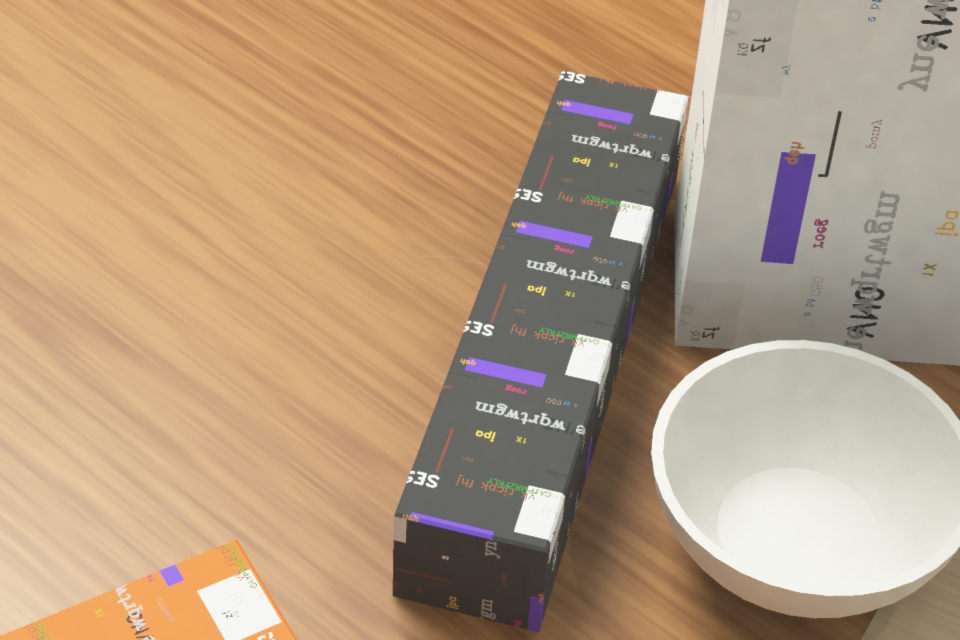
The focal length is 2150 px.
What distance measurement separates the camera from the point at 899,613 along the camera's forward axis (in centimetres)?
57.3

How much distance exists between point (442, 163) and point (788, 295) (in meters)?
0.130

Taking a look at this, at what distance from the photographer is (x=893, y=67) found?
55.5 centimetres

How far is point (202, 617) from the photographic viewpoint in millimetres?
518

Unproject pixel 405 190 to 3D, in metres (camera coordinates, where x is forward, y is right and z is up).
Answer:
(0.679, -0.024, 0.041)

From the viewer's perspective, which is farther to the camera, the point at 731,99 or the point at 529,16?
the point at 529,16

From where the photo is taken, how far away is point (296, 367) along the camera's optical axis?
62.6cm

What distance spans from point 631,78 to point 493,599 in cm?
22.8

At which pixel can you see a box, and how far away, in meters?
(539, 357), 0.583 meters

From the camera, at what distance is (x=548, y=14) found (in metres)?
0.742

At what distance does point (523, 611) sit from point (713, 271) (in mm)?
118

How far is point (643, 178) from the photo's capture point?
634mm

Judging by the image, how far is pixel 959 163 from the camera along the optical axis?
1.896 feet

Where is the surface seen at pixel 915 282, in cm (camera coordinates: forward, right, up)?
(61.2, 12.4, 1.1)

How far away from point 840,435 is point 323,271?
16.5 cm

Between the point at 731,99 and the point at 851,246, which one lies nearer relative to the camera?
the point at 731,99

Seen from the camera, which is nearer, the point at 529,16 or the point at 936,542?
the point at 936,542

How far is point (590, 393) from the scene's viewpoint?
57.5 centimetres
